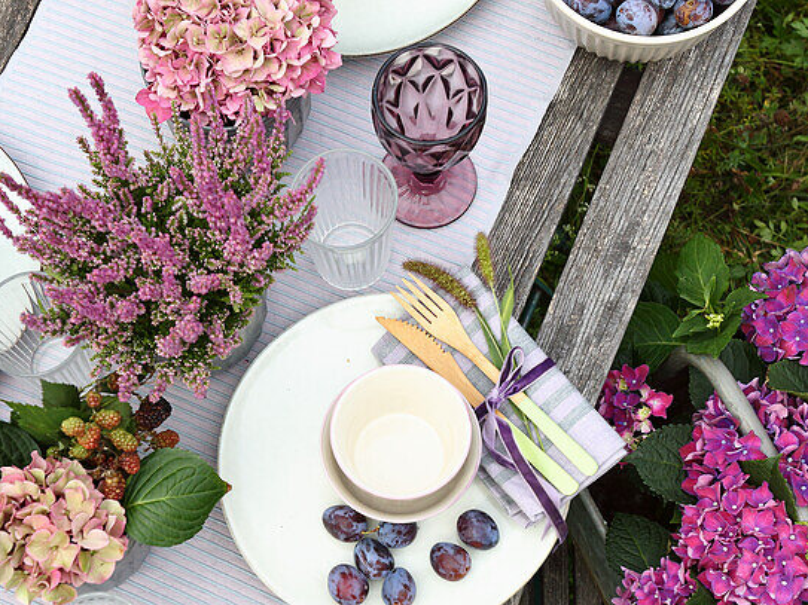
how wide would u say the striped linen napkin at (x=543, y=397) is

9.5 cm.

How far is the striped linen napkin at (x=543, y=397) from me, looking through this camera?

92.3 cm.

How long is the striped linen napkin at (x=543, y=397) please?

18.1 cm.

